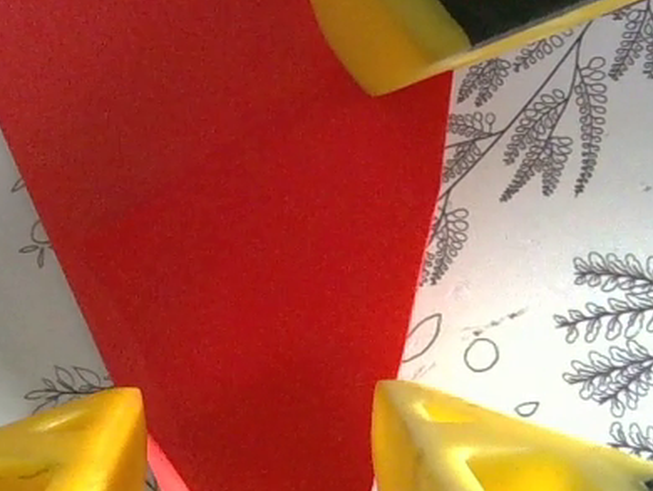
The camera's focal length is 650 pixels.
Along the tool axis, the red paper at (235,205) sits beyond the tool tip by 1.9 in.
